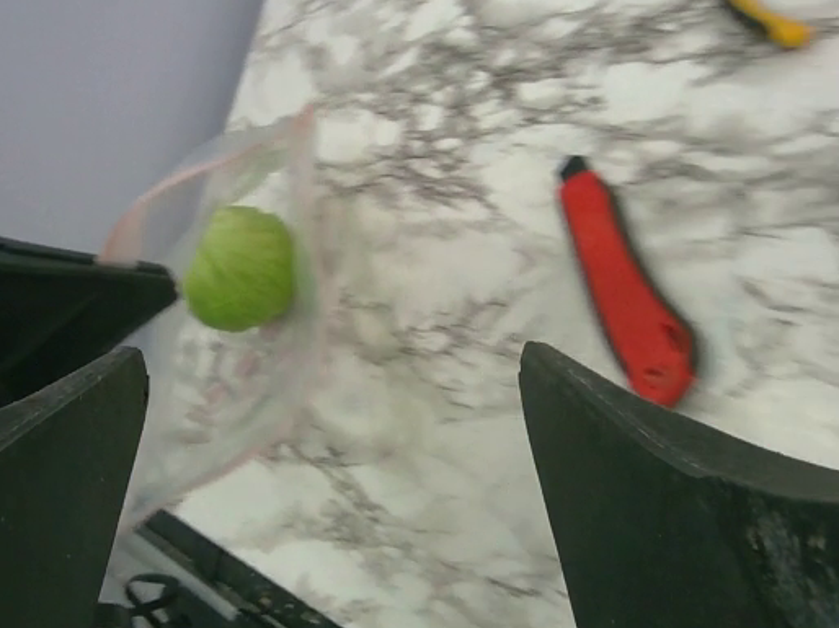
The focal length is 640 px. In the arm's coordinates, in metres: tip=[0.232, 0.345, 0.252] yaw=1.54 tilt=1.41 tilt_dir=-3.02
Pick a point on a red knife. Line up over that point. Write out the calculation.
Red knife: at (652, 340)
Going straight down, the gripper lands at: (685, 482)
Offset right in the picture ≈ 0.007 m, ignoring height (the point only appears left of the landing spot because of the viewpoint)
Offset up in the picture ≈ 0.063 m
Picture right, in the arm's axes = (cos(yaw), sin(yaw)) = (cos(1.54), sin(1.54)) = (0.031, 1.000)
Picture up, in the arm's axes = (-sin(yaw), cos(yaw)) = (-1.000, 0.031)
Move = offset right × picture right + offset up × picture up = 0.007 × (0.031, 1.000) + 0.063 × (-1.000, 0.031) = (-0.063, 0.009) m
New position = tip + move = (0.232, 0.345) + (-0.063, 0.009) = (0.169, 0.354) m
Distance to move = √((-0.063)² + 0.009²) = 0.064 m
Lined up before moving (within 0.02 m)? 0.064 ≥ 0.02, so no
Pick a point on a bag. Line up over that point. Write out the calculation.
Bag: at (227, 392)
Going straight down, the gripper lands at: (685, 482)
Offset right in the picture ≈ -0.352 m
Offset up in the picture ≈ 0.120 m
Picture right, in the arm's axes = (cos(yaw), sin(yaw)) = (cos(1.54), sin(1.54)) = (0.031, 1.000)
Picture up, in the arm's axes = (-sin(yaw), cos(yaw)) = (-1.000, 0.031)
Move = offset right × picture right + offset up × picture up = -0.352 × (0.031, 1.000) + 0.120 × (-1.000, 0.031) = (-0.131, -0.348) m
New position = tip + move = (0.232, 0.345) + (-0.131, -0.348) = (0.101, -0.003) m
Distance to move = √((-0.131)² + (-0.348)²) = 0.372 m
Lined up before moving (within 0.02 m)? 0.372 ≥ 0.02, so no
